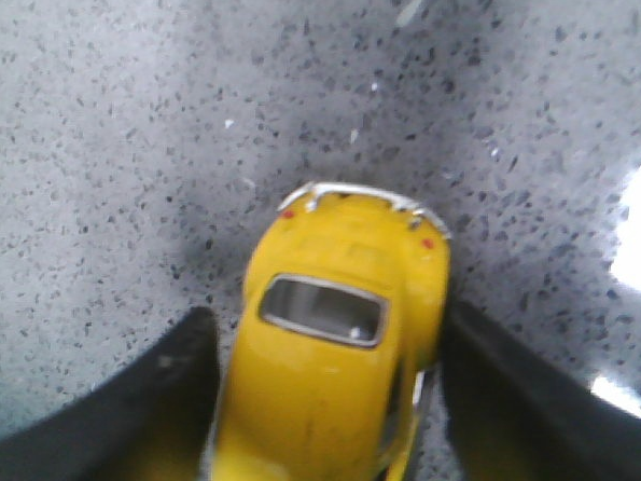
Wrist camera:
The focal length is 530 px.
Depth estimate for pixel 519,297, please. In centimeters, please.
12 centimeters

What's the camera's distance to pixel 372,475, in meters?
0.09 meters

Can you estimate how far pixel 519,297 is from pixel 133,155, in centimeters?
11 centimeters

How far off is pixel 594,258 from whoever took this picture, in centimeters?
12 centimeters

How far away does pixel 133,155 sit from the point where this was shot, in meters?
0.15 meters

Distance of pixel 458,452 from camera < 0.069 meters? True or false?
false

